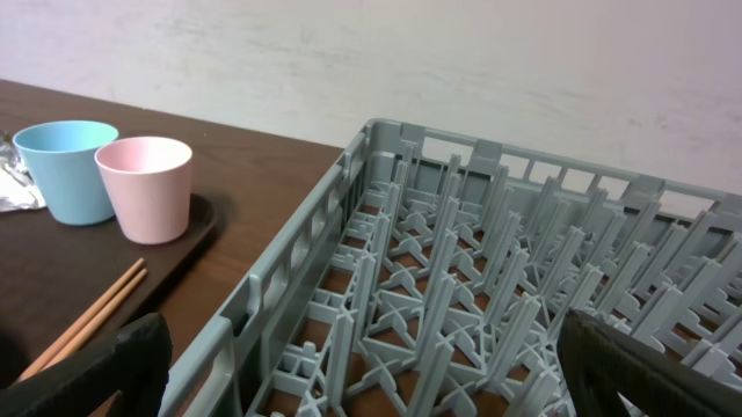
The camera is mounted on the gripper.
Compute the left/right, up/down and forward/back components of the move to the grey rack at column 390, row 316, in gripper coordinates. right: 1.7 cm / down: 13.2 cm / forward: 16.4 cm
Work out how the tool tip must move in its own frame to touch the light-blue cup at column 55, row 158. left: 26.2 cm / down: 2.1 cm / forward: 22.5 cm
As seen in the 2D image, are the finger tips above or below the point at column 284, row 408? above
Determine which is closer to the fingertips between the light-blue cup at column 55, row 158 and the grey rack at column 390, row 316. the grey rack
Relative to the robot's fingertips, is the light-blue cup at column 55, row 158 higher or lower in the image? higher
